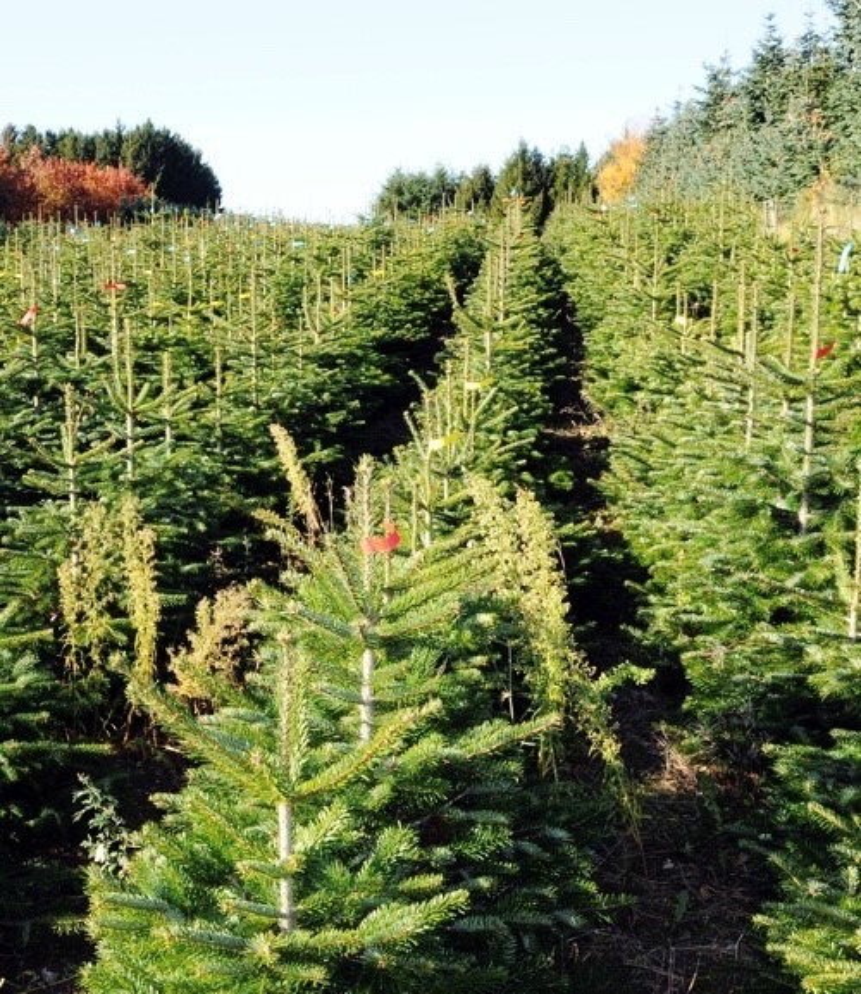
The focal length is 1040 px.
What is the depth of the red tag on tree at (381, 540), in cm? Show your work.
Opposite edges: (363, 541), (400, 541)
True span ≈ 10.0 cm
Span in pixels = 400 − 363 = 37 px
Depth = focal length × true span ÷ span in pixels = 1040 × 10.0 ÷ 37 = 281.1 cm
